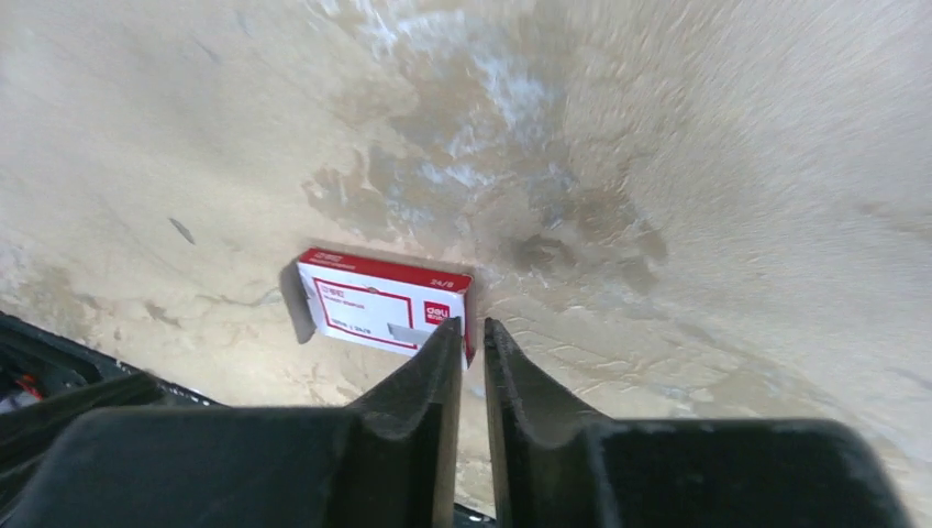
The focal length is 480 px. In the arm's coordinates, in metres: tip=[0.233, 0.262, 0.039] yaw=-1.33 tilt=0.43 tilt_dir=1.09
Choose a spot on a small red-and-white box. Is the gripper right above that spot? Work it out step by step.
Small red-and-white box: pixel (379, 303)
Where the gripper would land: (499, 297)
Offset right in the image ≈ -0.043 m
Offset up in the image ≈ -0.005 m
Image right, in the arm's axes = (cos(yaw), sin(yaw)) = (cos(-1.33), sin(-1.33)) = (0.238, -0.971)
Image up, in the arm's axes = (-sin(yaw), cos(yaw)) = (0.971, 0.238)
Move = offset right × image right + offset up × image up = -0.043 × (0.238, -0.971) + (-0.005) × (0.971, 0.238) = (-0.015, 0.041) m
Target = tip + move = (0.233, 0.262) + (-0.015, 0.041) = (0.218, 0.303) m
Length of the move = √((-0.015)² + 0.041²) = 0.044 m
Lined up (within 0.02 m)? 0.044 ≥ 0.02, so no
